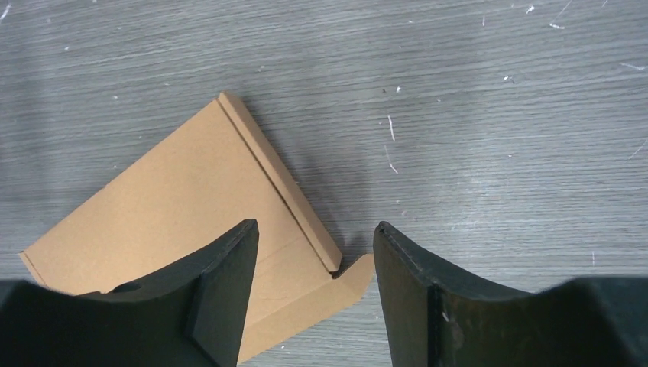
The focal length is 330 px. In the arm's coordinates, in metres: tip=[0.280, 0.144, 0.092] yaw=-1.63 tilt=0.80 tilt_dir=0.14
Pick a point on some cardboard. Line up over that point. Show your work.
Cardboard: pixel (168, 202)
Where the gripper would land: (339, 203)
Error right in the image ≈ -0.107 m
Error up in the image ≈ 0.003 m
Image right, in the arm's axes = (cos(yaw), sin(yaw)) = (cos(-1.63), sin(-1.63)) = (-0.059, -0.998)
Image up, in the arm's axes = (-sin(yaw), cos(yaw)) = (0.998, -0.059)
Move = error right · image right + error up · image up = -0.107 · (-0.059, -0.998) + 0.003 · (0.998, -0.059) = (0.009, 0.107) m
Target = tip + move = (0.280, 0.144) + (0.009, 0.107) = (0.289, 0.251) m
Length of the move = √(0.009² + 0.107²) = 0.107 m
Lined up before the move (within 0.02 m)? 0.107 ≥ 0.02, so no
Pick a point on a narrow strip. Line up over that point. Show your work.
Narrow strip: pixel (279, 180)
Where the gripper would land: (339, 203)
Error right in the image ≈ -0.032 m
Error up in the image ≈ 0.018 m
Image right, in the arm's axes = (cos(yaw), sin(yaw)) = (cos(-1.63), sin(-1.63)) = (-0.059, -0.998)
Image up, in the arm's axes = (-sin(yaw), cos(yaw)) = (0.998, -0.059)
Move = error right · image right + error up · image up = -0.032 · (-0.059, -0.998) + 0.018 · (0.998, -0.059) = (0.020, 0.031) m
Target = tip + move = (0.280, 0.144) + (0.020, 0.031) = (0.300, 0.175) m
Length of the move = √(0.020² + 0.031²) = 0.037 m
Lined up before the move (within 0.02 m)? 0.037 ≥ 0.02, so no
